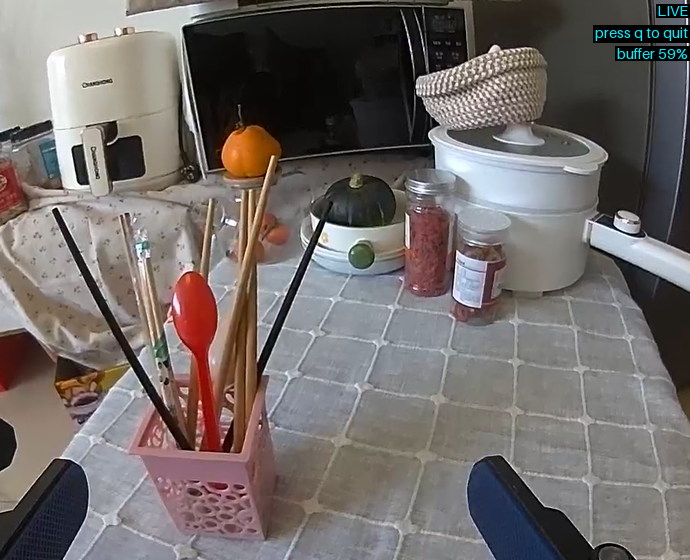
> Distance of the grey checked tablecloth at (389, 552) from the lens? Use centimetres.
27.3 centimeters
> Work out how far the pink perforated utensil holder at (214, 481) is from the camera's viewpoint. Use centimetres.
24.5 centimeters
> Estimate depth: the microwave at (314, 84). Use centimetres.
66.1 centimeters
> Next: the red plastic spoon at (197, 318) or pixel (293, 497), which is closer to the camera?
the red plastic spoon at (197, 318)
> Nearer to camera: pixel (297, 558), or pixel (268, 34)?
pixel (297, 558)
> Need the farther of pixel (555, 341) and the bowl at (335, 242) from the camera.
the bowl at (335, 242)
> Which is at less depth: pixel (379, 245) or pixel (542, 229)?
pixel (542, 229)
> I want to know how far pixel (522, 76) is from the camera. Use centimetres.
47.0 centimeters
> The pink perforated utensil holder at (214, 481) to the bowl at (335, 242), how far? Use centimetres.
38.0 centimeters
